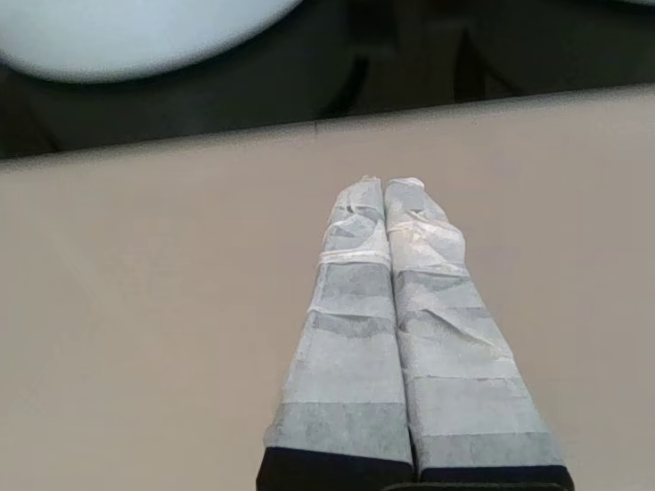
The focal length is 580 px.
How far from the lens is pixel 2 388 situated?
11.98 inches

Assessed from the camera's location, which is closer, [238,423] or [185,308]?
[238,423]

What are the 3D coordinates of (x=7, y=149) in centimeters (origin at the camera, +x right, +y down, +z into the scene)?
(-22.6, -6.8, 41.0)

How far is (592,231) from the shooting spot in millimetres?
306

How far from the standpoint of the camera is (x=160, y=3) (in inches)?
15.23

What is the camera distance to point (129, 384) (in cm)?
29.6

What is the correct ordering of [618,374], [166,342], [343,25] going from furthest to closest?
[343,25] > [166,342] > [618,374]

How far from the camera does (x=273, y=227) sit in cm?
33.8

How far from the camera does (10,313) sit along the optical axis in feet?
1.084

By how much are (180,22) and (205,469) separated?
0.295 m

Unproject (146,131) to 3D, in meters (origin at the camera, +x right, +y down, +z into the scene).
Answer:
(-0.124, -0.079, 0.399)

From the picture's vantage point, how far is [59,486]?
27.2 cm

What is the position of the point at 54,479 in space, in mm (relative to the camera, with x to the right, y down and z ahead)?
(-128, 110, 274)

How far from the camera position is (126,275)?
33.4cm

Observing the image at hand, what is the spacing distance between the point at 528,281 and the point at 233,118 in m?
0.219

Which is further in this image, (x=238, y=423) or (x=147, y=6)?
(x=147, y=6)

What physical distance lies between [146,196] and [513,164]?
0.739ft

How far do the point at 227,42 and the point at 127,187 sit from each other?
5.51 inches

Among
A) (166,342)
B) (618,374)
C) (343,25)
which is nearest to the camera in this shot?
(618,374)

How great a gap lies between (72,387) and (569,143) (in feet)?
1.009

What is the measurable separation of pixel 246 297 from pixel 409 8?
25.9cm

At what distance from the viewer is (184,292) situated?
0.322m
